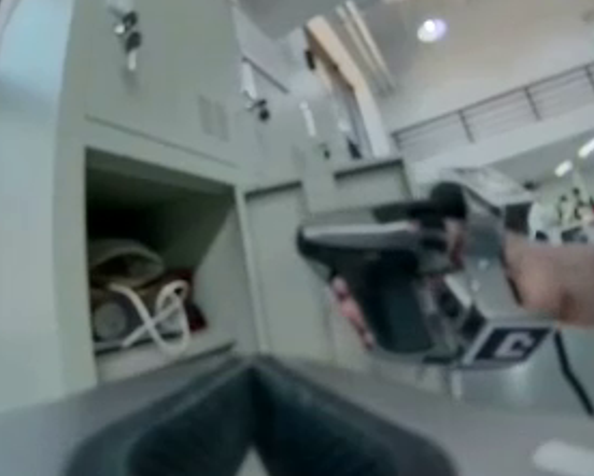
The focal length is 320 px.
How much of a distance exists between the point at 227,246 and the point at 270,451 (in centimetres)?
41.2

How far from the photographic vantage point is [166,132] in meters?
0.356

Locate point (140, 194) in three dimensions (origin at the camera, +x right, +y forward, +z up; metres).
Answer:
(-0.231, 0.443, 0.061)

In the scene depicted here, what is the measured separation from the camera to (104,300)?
1.209 ft

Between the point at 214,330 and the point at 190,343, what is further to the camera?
the point at 214,330

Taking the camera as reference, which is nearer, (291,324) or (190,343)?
(190,343)

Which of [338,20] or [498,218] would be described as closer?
[498,218]

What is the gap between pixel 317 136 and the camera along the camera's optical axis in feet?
2.786

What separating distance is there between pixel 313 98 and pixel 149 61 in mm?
648

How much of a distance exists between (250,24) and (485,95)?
6.168 m

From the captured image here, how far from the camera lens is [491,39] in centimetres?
506.8

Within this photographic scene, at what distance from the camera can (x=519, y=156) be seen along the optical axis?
5.242 meters

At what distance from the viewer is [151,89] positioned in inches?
13.56

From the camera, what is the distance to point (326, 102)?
1.035m

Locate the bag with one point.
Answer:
(136, 291)

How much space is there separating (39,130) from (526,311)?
0.422 m

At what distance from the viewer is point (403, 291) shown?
0.811ft

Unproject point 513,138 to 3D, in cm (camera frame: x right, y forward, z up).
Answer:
(397.6, 530.9, 167.3)
